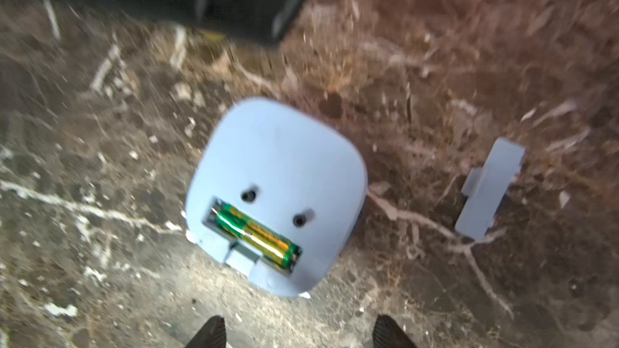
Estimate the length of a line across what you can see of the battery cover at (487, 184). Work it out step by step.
Actual size ≈ 6.0 cm
Edge pixels: (462, 235), (510, 141)
Apparent size = √((510 − 462)² + (235 − 141)²) = 106 px
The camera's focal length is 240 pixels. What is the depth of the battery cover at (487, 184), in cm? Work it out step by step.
Depth = focal length × actual size ÷ apparent size = 240 × 6.0 ÷ 106 = 13.6 cm
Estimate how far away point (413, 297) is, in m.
0.154
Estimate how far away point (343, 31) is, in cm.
16.1
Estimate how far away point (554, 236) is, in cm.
14.1
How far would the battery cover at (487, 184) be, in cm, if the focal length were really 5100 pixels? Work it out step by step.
Depth = focal length × actual size ÷ apparent size = 5100 × 6.0 ÷ 106 = 288.7 cm
